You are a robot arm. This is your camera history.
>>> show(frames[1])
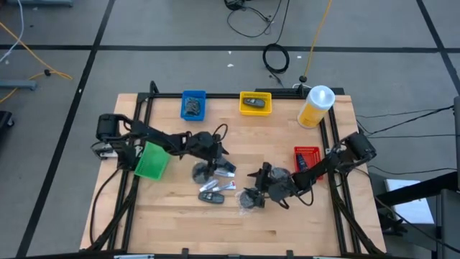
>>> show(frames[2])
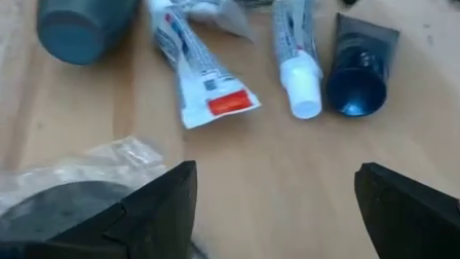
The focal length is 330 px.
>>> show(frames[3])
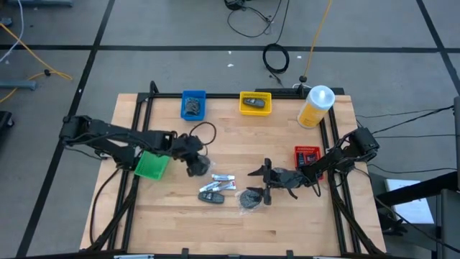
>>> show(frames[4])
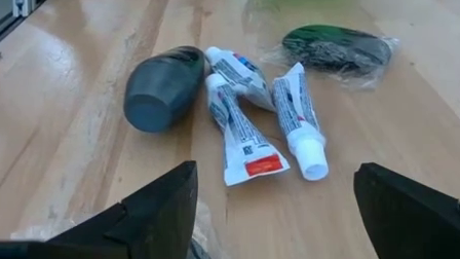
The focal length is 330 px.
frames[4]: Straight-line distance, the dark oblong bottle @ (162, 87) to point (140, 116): twenty-three millimetres.
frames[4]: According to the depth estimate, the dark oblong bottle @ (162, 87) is two hundred twelve millimetres from the camera.
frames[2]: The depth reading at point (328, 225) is one hundred thirty-five millimetres.
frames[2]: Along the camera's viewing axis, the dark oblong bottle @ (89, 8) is one hundred fifty-five millimetres out.
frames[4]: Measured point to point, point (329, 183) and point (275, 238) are forty-seven millimetres apart.
